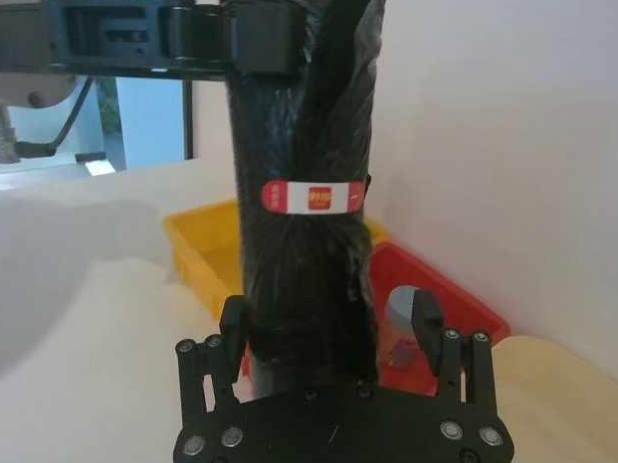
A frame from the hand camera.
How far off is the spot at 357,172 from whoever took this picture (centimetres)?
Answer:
13.9 cm
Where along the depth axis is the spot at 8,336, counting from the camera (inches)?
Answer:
15.8 in
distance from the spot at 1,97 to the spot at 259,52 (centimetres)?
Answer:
14.6 cm
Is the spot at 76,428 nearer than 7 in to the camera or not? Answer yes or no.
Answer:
no
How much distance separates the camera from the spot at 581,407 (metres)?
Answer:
0.364 m
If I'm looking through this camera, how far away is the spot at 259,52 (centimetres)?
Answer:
11.7 cm
